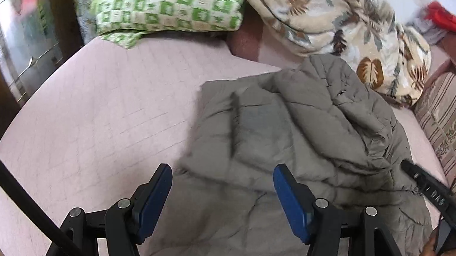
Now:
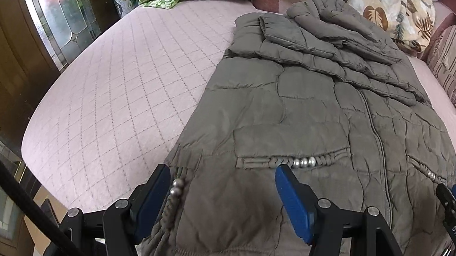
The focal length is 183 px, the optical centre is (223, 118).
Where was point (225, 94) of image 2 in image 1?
[176, 252]
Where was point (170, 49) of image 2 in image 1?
[115, 127]
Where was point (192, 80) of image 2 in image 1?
hidden
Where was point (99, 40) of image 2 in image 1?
[49, 81]
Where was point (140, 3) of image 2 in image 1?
[99, 34]
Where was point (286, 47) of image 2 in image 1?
[265, 167]
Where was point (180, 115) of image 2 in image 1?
hidden
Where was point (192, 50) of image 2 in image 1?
[141, 136]
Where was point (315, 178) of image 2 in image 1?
out of view
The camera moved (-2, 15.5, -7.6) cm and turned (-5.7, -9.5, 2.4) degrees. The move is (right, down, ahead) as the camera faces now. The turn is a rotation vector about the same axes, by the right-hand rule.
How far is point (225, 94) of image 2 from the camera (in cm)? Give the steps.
In image 1: (176, 252)
Lens distortion: too large to triangulate
Depth ≈ 23.9 cm
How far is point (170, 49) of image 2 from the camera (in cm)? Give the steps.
In image 1: (115, 127)
Lens distortion: too large to triangulate
Depth ≈ 38.7 cm
